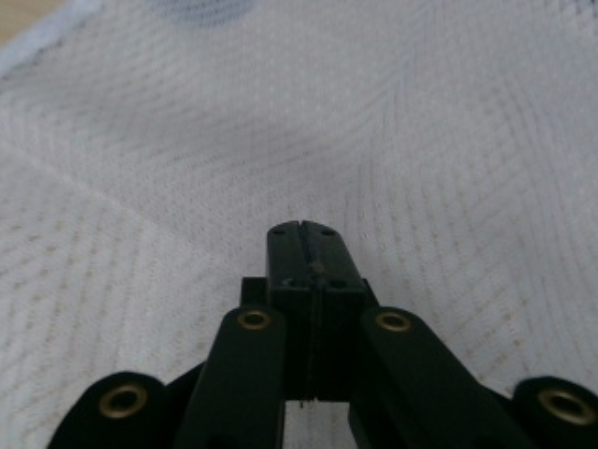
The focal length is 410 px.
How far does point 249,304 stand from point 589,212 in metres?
0.134

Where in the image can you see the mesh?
(98, 188)

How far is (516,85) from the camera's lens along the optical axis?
17.6 centimetres

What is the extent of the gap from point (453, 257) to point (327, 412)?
72 millimetres

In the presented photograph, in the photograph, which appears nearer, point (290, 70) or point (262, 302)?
point (262, 302)

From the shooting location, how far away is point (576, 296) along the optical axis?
0.454ft

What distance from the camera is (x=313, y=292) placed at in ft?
0.251

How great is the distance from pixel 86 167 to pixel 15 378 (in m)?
0.070

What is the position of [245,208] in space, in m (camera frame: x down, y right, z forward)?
(-0.005, -0.018, 0.134)

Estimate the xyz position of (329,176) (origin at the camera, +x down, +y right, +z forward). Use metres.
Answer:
(-0.017, 0.010, 0.144)

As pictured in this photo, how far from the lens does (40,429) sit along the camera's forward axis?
0.099m

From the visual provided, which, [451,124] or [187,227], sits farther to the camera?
[451,124]

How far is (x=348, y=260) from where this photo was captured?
0.287 feet

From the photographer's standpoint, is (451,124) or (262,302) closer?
(262,302)

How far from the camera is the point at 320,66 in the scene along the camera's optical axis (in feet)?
0.553

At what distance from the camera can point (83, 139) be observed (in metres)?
0.139

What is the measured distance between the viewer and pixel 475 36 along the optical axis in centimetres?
18.7

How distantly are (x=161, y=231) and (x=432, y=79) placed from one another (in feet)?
0.409
